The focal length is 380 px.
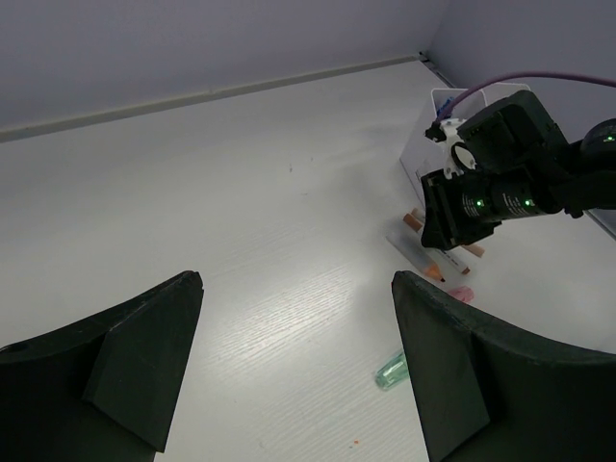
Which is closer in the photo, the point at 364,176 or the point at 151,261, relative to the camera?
the point at 151,261

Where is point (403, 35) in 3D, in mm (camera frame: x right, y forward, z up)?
(206, 827, 446)

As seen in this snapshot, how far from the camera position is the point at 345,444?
386mm

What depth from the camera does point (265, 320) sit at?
1.457ft

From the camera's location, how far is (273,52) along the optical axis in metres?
0.686

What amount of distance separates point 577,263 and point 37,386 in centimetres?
71.5

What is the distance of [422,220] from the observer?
1.895 ft

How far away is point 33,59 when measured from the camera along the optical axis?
19.49 inches

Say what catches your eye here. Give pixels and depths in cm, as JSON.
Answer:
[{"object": "green marker", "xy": [392, 371], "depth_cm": 43.4}]

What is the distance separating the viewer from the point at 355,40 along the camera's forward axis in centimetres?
76.9

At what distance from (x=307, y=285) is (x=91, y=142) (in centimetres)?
37.7

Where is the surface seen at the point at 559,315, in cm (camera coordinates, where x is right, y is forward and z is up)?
(35.6, 53.3, -11.2)

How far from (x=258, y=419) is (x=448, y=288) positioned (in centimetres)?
30.2

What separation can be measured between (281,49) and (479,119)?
456 millimetres

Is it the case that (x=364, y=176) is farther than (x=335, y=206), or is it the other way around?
(x=364, y=176)

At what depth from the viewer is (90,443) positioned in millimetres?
77

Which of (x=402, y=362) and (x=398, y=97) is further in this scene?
(x=398, y=97)

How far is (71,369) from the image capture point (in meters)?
0.070
